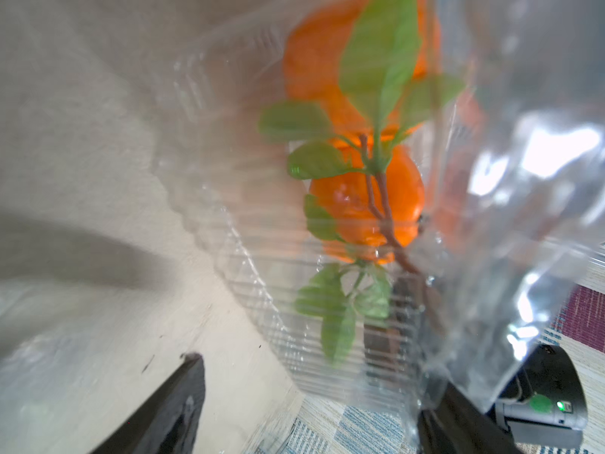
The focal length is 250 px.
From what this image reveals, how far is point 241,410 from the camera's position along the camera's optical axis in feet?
0.83

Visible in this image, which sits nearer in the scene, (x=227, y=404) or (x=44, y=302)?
(x=44, y=302)

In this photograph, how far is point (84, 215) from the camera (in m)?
0.07

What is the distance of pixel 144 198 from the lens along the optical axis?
0.09 metres

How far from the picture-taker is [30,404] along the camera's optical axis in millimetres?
80

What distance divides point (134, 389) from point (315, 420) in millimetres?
725

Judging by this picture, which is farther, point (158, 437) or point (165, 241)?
point (165, 241)

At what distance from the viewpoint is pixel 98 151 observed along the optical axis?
0.07 m

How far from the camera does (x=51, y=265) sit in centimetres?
7.0

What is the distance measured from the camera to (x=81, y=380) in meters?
0.09

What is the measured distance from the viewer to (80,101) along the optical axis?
0.06 metres

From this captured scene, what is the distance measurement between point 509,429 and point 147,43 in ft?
1.09

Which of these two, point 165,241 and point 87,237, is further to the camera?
point 165,241

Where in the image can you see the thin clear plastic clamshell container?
[231,255]

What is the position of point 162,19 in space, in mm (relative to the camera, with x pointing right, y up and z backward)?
(-38, 53, -69)

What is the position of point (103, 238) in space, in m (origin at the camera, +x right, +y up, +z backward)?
(-0.061, -0.003, -0.080)

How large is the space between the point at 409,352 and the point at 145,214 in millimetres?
168

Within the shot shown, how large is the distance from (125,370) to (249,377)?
155 mm
